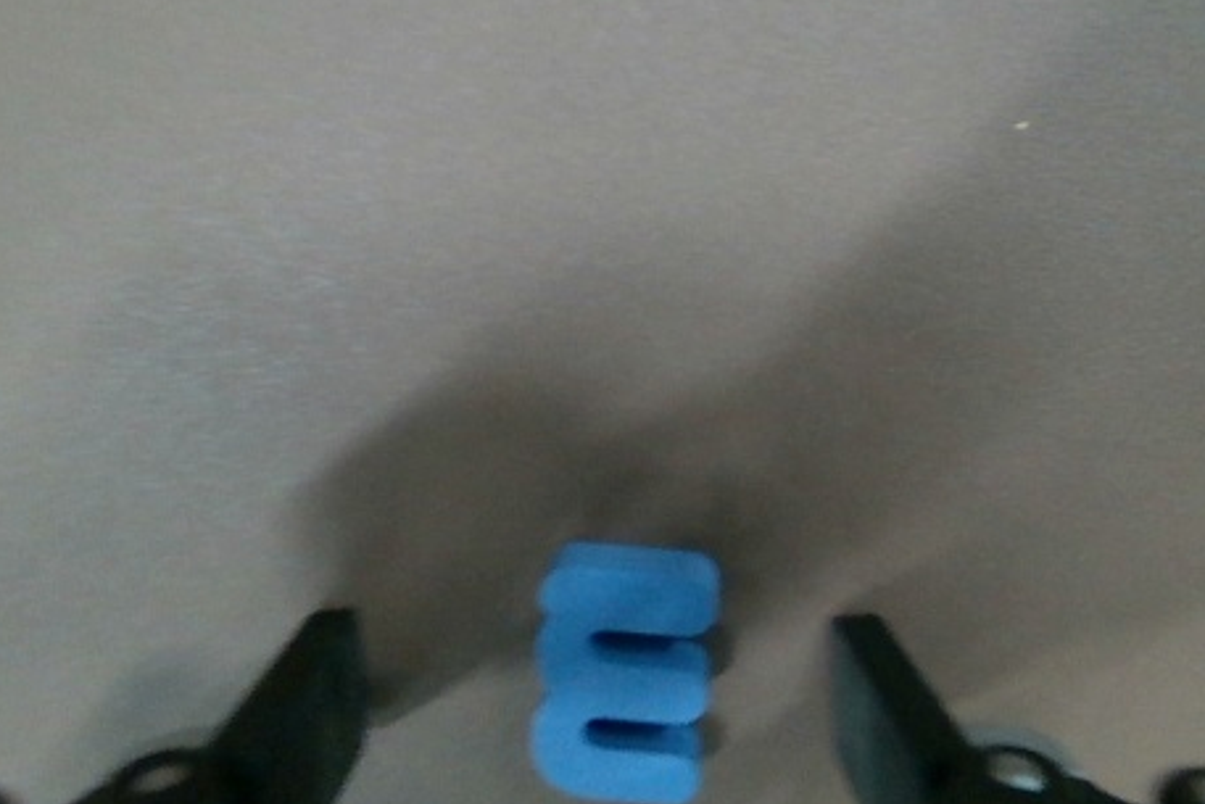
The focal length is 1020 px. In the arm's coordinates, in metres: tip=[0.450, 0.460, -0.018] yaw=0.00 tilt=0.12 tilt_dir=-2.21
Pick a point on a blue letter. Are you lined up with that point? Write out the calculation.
Blue letter: pixel (623, 670)
Going straight down, the gripper lands at: (600, 639)
Error right in the picture ≈ 0.006 m
Error up in the picture ≈ 0.010 m, after correcting for the viewing angle (in raw pixels, the point is below the landing spot)
Picture right, in the arm's axes = (cos(yaw), sin(yaw)) = (cos(0.00), sin(0.00)) = (1.000, 0.000)
Picture up, in the arm's axes = (-sin(yaw), cos(yaw)) = (0.000, 1.000)
Move = error right × picture right + error up × picture up = 0.006 × (1.000, 0.000) + 0.010 × (0.000, 1.000) = (0.006, 0.010) m
New position = tip + move = (0.450, 0.460) + (0.006, 0.010) = (0.456, 0.470) m
Length of the move = √(0.006² + 0.010²) = 0.012 m
Lined up (within 0.02 m)? 0.012 < 0.02, so yes
